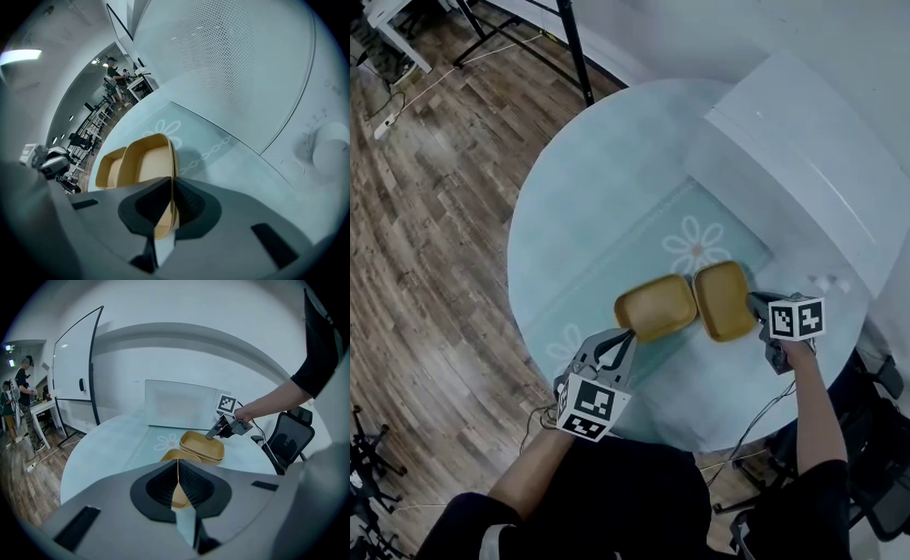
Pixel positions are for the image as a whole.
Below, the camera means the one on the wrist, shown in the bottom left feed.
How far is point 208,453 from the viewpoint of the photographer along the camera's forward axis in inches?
12.32

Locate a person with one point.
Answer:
(24,384)

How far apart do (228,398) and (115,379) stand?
3.416ft

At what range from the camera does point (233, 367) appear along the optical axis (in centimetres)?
61.4

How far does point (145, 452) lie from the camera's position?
29.2 cm

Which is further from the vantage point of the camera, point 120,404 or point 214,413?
point 120,404

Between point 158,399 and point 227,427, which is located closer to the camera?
point 227,427

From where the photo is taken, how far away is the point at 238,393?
0.703 m

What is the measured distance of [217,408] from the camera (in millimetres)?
275

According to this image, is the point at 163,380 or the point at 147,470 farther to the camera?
the point at 163,380

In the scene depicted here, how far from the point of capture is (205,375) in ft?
2.220

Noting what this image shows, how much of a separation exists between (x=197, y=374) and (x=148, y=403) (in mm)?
543

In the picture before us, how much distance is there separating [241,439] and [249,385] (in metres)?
0.617

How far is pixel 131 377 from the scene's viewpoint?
2.388ft

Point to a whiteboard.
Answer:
(76, 372)

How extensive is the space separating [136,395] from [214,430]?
810mm

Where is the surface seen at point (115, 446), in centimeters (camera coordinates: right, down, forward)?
(-24.8, 11.2, 28.7)

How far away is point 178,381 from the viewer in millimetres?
716

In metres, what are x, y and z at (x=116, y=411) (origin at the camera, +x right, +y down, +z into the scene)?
(-0.735, -0.103, 0.884)
